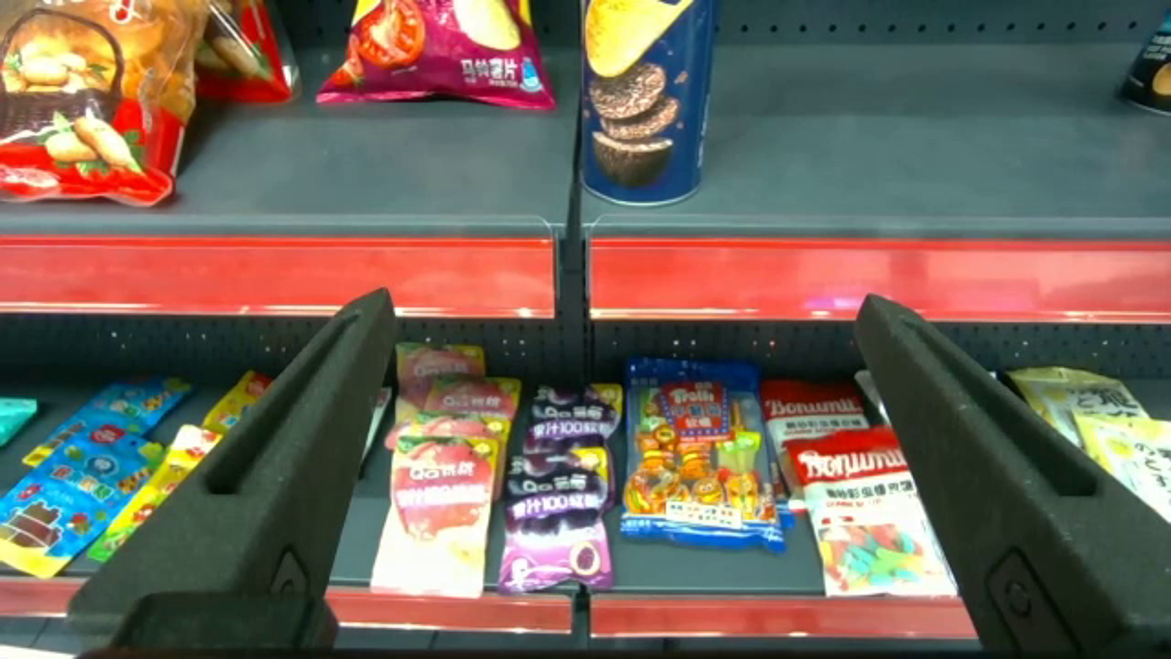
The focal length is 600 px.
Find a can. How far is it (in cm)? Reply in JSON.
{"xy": [648, 44], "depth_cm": 26.6}
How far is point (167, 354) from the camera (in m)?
0.804
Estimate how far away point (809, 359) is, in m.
0.757
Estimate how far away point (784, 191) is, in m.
0.331
